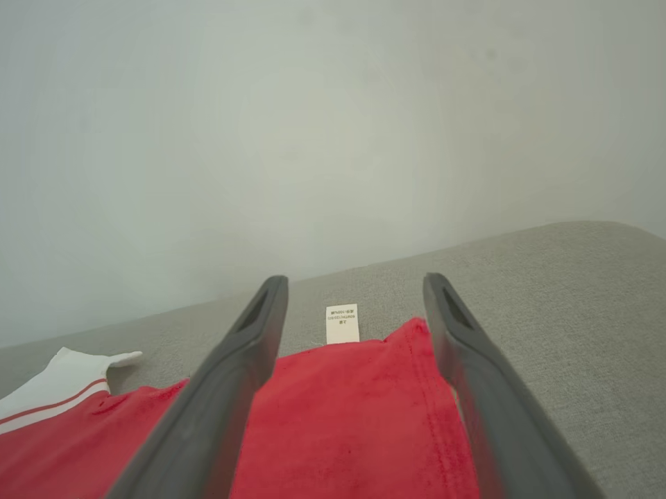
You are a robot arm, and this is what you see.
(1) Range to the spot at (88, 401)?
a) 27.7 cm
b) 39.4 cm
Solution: a)
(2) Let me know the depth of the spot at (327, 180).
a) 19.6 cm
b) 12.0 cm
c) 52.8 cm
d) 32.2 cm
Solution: c)
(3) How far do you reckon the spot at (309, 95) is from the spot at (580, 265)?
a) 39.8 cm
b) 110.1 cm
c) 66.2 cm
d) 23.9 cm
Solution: a)
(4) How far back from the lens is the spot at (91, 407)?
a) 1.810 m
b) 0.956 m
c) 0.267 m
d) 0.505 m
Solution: c)
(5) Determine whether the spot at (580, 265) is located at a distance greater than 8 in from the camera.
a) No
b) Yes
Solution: b)
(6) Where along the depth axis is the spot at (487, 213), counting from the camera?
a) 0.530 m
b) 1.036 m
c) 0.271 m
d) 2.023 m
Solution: a)
